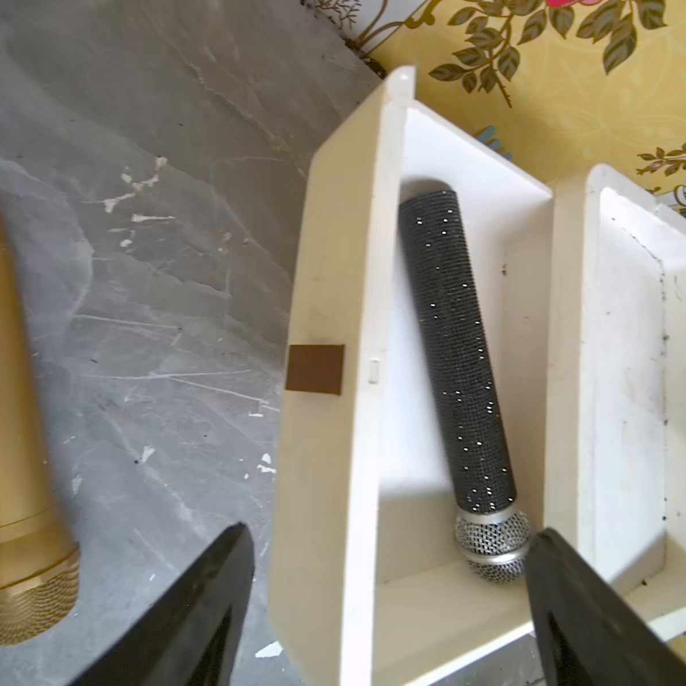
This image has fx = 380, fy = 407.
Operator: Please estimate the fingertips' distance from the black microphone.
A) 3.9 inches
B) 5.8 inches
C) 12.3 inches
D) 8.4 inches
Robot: B
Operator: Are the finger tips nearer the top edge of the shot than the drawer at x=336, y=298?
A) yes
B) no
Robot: B
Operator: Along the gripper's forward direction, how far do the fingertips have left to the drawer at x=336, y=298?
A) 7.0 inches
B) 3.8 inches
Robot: B
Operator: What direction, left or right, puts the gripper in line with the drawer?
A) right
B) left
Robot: B
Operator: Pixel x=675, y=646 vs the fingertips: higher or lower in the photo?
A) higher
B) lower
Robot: B
